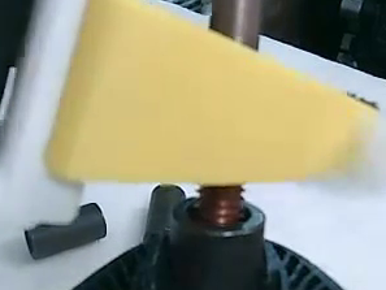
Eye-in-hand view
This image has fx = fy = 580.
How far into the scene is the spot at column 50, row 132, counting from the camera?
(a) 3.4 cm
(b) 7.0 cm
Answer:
b
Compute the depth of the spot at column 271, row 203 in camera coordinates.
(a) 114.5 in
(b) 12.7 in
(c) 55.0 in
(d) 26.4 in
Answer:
b
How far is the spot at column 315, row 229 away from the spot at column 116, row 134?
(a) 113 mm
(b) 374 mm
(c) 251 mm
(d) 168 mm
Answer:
c
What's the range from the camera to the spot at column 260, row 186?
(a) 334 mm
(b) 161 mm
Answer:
a
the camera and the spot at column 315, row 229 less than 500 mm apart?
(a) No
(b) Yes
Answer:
b
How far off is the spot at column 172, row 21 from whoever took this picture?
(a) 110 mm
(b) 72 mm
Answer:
b
